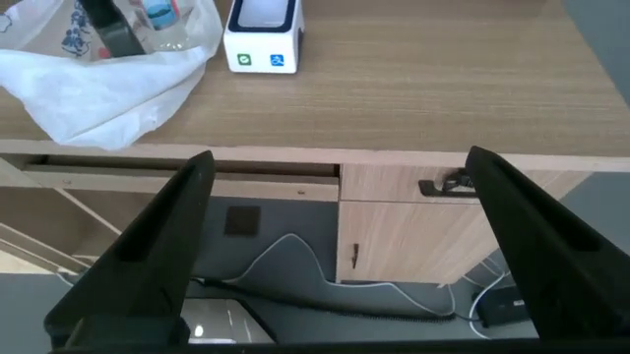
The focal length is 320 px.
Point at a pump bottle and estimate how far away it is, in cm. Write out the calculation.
Pixel: (106, 29)
Edges: (98, 34), (125, 18)
Apparent size = √((125 − 98)² + (34 − 18)²) = 31 px
Actual size ≈ 3.5 cm
Distance = focal length × actual size ÷ apparent size = 320 × 3.5 ÷ 31 = 36.1 cm
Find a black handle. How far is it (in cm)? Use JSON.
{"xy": [448, 184], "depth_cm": 45.1}
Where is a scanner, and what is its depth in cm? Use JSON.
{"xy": [262, 39], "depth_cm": 41.8}
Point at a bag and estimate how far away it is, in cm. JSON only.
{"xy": [98, 84], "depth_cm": 35.5}
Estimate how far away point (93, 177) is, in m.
0.507
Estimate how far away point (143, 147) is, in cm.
39.2
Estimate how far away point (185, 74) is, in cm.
41.3
